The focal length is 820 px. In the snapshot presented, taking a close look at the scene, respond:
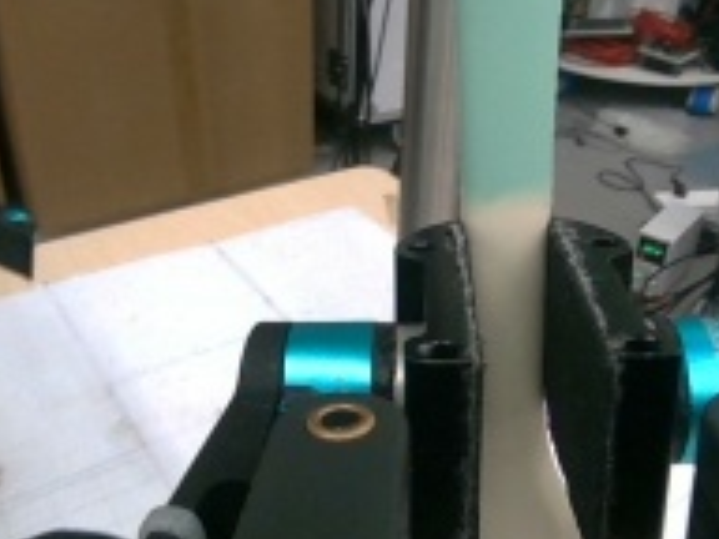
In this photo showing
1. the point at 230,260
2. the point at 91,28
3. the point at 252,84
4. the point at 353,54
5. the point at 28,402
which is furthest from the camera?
the point at 353,54

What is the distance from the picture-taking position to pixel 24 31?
178.9 cm

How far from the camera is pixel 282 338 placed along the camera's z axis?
0.08 metres

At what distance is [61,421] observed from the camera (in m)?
0.49

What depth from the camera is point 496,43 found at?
9.1 cm

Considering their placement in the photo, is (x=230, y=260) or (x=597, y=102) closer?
(x=230, y=260)

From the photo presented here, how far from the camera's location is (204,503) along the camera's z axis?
2.71 inches

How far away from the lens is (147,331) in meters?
0.57

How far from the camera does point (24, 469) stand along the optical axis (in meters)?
0.46

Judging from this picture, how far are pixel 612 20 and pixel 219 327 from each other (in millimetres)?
2910

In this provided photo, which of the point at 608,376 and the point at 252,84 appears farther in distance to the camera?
the point at 252,84

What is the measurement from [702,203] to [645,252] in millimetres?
536

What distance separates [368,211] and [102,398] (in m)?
0.32

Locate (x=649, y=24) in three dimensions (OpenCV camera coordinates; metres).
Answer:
(1.090, -0.920, 2.961)

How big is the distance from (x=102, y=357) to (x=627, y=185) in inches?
82.61

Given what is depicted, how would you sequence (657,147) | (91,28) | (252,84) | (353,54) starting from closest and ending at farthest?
(91,28), (252,84), (353,54), (657,147)

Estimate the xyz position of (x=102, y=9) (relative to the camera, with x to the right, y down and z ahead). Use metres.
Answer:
(-0.570, -0.584, 1.862)

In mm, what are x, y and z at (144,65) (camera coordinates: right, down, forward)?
(-507, -486, 1972)

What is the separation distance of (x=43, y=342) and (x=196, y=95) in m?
1.60

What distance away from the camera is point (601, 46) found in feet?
9.93

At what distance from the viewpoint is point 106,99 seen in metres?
1.95

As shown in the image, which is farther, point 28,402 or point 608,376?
point 28,402

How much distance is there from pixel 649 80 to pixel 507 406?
2.99 meters
